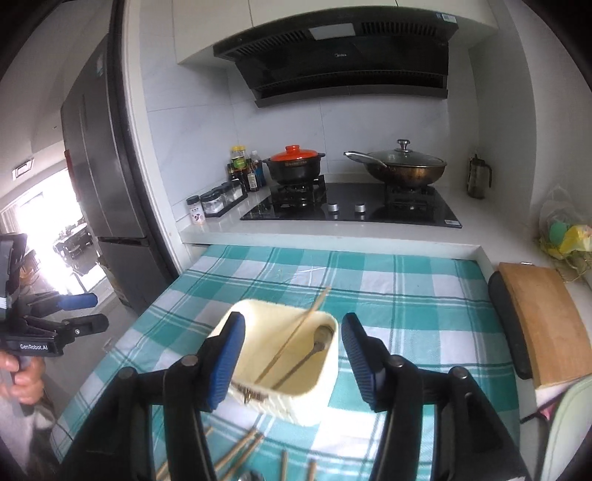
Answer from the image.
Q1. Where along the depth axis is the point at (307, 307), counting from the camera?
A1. approximately 484 millimeters

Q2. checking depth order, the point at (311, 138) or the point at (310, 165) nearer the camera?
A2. the point at (310, 165)

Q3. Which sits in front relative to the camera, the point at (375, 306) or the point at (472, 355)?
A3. the point at (472, 355)

